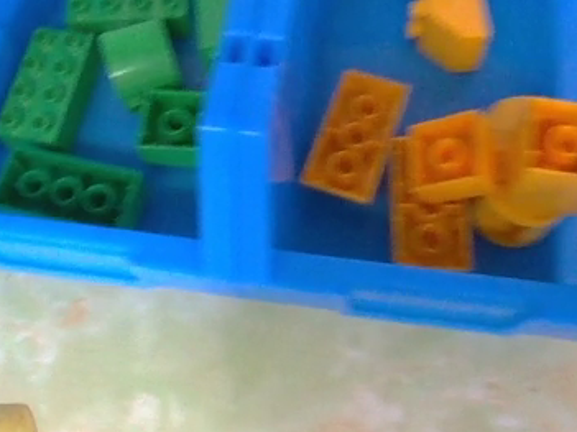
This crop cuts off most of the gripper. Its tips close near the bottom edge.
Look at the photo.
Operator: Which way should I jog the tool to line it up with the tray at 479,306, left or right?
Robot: Right
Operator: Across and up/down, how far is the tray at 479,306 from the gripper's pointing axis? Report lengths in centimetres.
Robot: Right 5.9cm / down 7.3cm
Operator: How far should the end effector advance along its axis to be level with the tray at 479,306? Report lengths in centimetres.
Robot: 13.0cm
